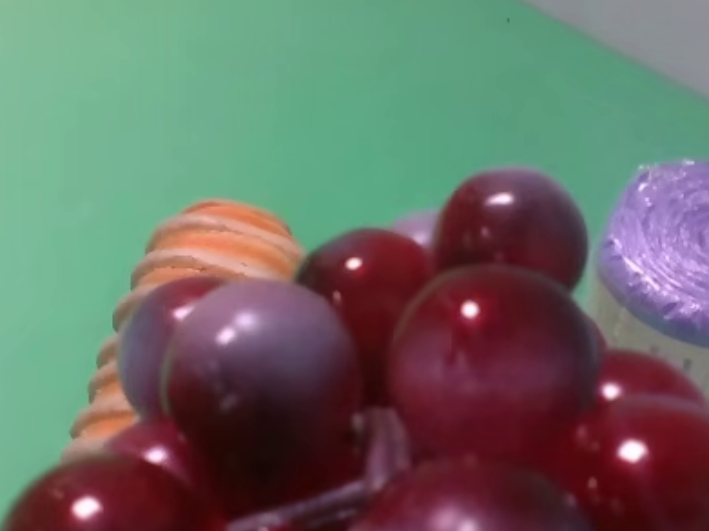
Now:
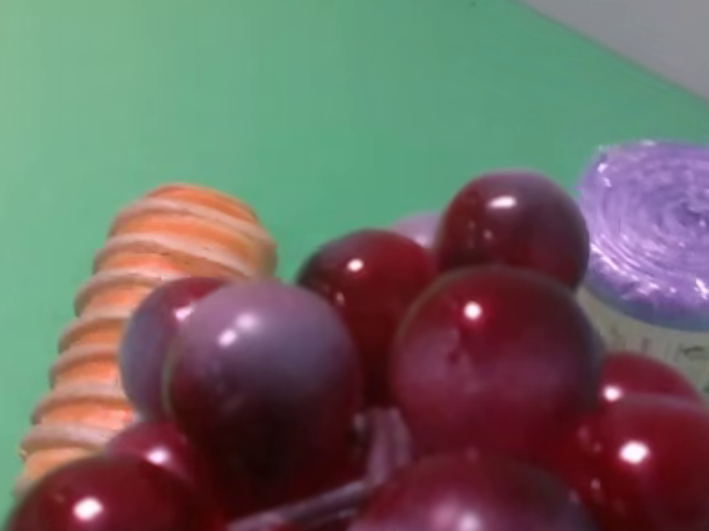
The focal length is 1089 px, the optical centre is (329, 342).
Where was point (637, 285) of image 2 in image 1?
[679, 305]
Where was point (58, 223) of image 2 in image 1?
[97, 238]
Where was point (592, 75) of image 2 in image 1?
[628, 92]
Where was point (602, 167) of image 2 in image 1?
[642, 186]
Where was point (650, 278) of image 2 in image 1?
[692, 298]
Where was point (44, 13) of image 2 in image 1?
[83, 30]
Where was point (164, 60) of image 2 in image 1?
[201, 77]
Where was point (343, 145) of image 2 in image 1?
[378, 162]
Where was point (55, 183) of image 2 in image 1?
[93, 198]
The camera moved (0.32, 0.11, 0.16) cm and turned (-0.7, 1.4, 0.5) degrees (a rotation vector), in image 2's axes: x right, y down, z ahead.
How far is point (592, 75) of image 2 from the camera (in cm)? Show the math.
Match in image 1: (628, 92)
Lens distortion: small
Corrected for the turn = (628, 92) rotated by (0.7, -1.4, -0.5) degrees = (598, 77)
Shift in x = 598 − 592 = 6 px, too small to triangulate
Depth by eye ≈ 51.2 cm
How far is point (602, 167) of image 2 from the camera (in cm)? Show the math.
Match in image 1: (642, 186)
Lens distortion: small
Corrected for the turn = (642, 186) rotated by (0.7, -1.4, -0.5) degrees = (613, 171)
Shift in x = 613 − 602 = 11 px
Pixels from centre = 613 − 329 = 284 px
Depth = (focal length × move right − pixels from centre × move ahead) / shift = (1089 × 0.32 − 284 × 0.16) / 11 = (348.48 − 45.44) / 11 = 303.04 / 11 = 27.5 cm
